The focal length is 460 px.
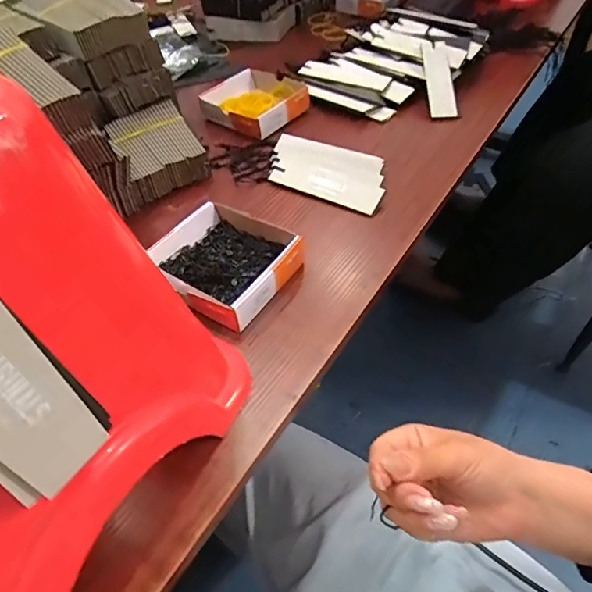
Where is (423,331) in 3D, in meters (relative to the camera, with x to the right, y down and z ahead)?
(0.325, 0.090, 1.181)

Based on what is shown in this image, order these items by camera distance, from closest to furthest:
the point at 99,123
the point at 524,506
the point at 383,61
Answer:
the point at 524,506, the point at 99,123, the point at 383,61

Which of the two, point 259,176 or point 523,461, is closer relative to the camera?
point 523,461

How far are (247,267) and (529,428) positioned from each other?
0.92 metres

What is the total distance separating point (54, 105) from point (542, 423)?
1.11 m

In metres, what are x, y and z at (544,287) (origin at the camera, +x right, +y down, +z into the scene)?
(0.681, -0.022, 1.270)

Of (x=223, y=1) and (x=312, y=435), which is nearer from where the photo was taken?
(x=312, y=435)

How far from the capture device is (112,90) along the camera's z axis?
1.847 feet

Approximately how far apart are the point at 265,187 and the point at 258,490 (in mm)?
340

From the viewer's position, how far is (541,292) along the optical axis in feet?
4.21

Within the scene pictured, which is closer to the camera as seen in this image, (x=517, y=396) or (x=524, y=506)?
(x=524, y=506)

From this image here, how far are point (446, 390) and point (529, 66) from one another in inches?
27.41

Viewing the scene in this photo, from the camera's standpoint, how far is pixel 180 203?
512 millimetres

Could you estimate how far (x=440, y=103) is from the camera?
59.3cm

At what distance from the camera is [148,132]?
0.55 meters

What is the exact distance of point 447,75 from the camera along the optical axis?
1.996 feet

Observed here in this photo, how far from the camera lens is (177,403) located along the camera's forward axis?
0.28 metres

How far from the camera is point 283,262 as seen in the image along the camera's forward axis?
15.45 inches

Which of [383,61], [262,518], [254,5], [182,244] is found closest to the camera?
[182,244]

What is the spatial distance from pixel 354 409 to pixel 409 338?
0.769 feet

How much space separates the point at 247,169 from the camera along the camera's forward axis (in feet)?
1.77

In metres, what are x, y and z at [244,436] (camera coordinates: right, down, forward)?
(-0.036, 0.097, 0.321)

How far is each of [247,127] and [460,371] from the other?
79.4cm
